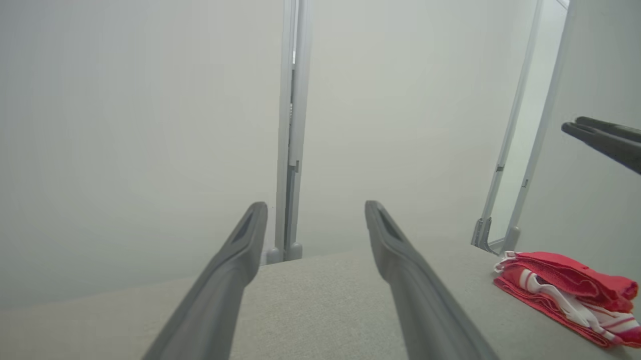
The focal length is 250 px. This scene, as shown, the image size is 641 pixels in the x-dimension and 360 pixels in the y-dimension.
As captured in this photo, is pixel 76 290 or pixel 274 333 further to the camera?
pixel 76 290

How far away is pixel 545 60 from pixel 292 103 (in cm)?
108.4

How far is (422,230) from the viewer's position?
99.5cm

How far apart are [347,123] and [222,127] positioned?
35.3 cm

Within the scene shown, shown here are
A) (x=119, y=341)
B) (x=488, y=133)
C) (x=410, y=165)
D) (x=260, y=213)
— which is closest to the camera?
(x=260, y=213)

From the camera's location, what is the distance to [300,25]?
606mm

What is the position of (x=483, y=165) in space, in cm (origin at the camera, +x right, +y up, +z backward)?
(71.6, 11.3, -106.0)

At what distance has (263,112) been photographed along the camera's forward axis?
0.618 metres

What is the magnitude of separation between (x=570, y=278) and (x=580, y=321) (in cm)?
5.8

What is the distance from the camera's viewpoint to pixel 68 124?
45.1 centimetres

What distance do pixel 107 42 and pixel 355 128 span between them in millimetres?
605

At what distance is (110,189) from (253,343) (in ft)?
1.548

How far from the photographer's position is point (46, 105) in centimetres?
43.0

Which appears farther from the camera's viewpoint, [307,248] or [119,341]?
[307,248]

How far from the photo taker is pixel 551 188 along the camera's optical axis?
3.059 feet

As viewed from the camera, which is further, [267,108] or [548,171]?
[548,171]

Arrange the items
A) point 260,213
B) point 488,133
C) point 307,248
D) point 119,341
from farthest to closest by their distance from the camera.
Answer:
point 488,133 > point 307,248 > point 119,341 > point 260,213

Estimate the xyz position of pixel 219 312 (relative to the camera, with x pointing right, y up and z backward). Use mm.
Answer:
(-25, -30, -61)

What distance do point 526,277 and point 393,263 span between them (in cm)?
43.7

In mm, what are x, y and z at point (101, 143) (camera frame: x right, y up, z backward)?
(-439, 98, -482)

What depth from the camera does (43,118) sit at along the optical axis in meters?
0.432

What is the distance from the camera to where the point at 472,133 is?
3.206 feet

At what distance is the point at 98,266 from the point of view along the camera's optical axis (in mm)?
521
